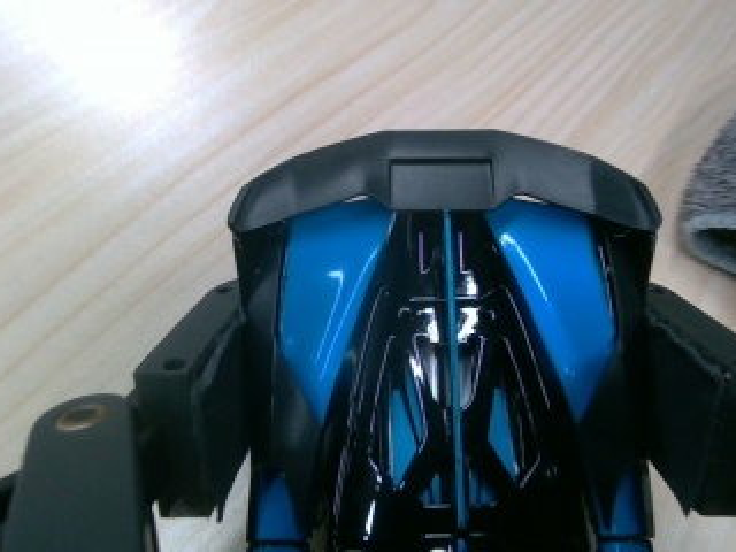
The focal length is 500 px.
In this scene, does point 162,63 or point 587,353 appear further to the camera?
point 162,63

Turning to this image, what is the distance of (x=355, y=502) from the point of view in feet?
0.254

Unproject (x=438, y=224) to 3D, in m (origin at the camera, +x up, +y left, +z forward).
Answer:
(0.008, -0.011, 0.077)

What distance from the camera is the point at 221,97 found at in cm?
16.9

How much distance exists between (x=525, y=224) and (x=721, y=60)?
6.95 inches

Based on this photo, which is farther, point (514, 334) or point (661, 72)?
point (661, 72)

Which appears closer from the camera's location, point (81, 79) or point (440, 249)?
point (440, 249)

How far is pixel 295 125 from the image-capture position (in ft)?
0.541

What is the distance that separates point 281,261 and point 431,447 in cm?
3.7

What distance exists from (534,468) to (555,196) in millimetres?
42

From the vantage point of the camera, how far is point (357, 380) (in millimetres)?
77

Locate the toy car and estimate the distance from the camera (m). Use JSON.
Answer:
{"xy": [440, 334], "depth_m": 0.077}

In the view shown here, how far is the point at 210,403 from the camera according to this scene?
0.070 metres

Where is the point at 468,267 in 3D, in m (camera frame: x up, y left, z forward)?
(0.001, -0.016, 0.077)

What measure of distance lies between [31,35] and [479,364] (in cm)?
19.7

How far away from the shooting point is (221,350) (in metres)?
0.074

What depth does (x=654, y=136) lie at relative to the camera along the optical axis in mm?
168

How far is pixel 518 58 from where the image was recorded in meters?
0.184
